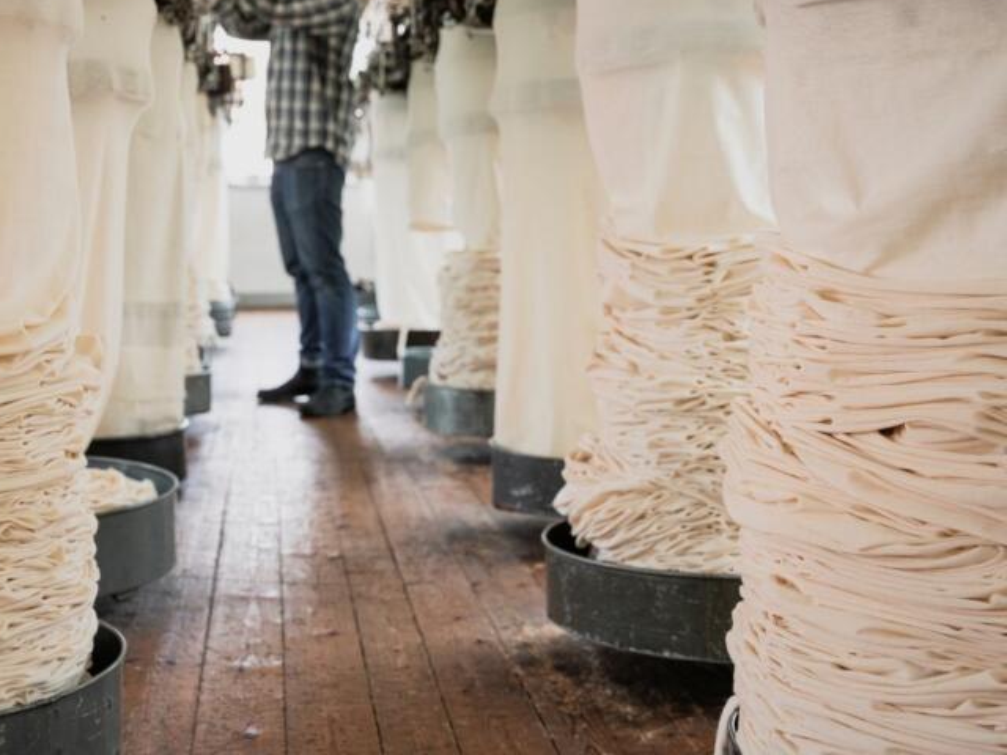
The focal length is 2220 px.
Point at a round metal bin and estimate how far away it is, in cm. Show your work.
Position in the image: (636, 604)
Opposite edges: (548, 574), (727, 631)
Apparent size = sqrt((727 - 548)**2 + (631 - 574)**2) = 188 px
Actual size ~ 37.1 cm
Distance from the camera = focal length * actual size / apparent size = 2220 * 37.1 / 188 = 438.1 cm
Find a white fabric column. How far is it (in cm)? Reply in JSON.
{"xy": [667, 203], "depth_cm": 452.0}
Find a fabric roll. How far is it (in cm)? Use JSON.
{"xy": [107, 118], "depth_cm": 492.8}
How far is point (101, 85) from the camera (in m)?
4.918
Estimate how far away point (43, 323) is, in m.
3.804
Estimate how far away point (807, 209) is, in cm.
344.7
